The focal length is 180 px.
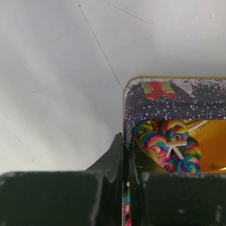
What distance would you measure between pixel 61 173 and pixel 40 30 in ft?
0.36

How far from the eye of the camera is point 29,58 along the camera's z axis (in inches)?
5.12

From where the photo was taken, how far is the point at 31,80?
139mm

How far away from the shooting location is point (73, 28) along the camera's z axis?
4.62 inches

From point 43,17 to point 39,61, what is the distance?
29 millimetres

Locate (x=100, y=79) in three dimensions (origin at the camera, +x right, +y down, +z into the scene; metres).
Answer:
(-0.009, -0.024, 0.137)

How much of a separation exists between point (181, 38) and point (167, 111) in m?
0.06

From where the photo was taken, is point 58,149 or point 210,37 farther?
point 58,149

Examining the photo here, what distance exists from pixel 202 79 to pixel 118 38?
0.221ft

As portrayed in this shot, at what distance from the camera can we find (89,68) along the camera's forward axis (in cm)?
13.2

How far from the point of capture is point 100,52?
0.411 feet

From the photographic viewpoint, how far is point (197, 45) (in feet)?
0.39

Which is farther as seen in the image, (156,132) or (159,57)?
(156,132)

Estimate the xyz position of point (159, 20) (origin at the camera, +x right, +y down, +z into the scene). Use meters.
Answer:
(0.029, -0.057, 0.112)

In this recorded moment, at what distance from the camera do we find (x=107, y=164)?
0.275 feet

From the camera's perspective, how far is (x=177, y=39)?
0.386 feet

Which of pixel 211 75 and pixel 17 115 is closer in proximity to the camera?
pixel 211 75
